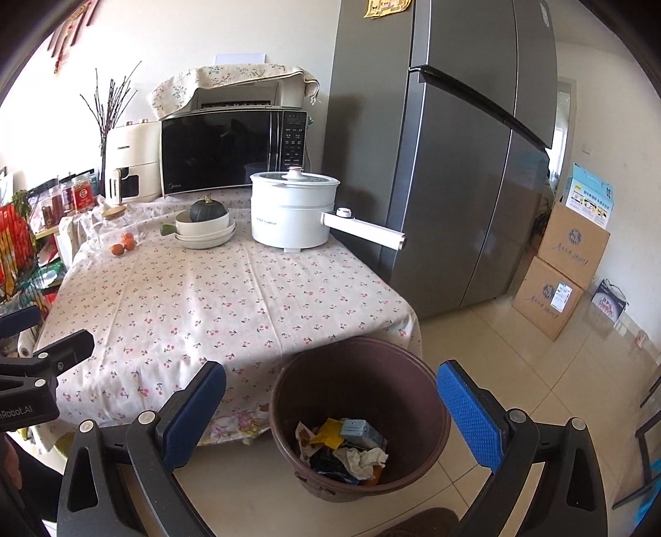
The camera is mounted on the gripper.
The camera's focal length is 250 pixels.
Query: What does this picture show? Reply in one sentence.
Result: Two gripper jaws with blue pads are in front of an open bin of trash, beside a cloth-covered table with a microwave and a white pot, with a large grey fridge and stacked boxes behind.
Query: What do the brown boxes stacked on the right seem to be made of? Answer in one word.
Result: Cardboard
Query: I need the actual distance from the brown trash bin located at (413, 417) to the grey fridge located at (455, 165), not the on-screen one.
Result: 61.1 centimeters
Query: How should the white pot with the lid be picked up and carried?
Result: By its long handle, kept level
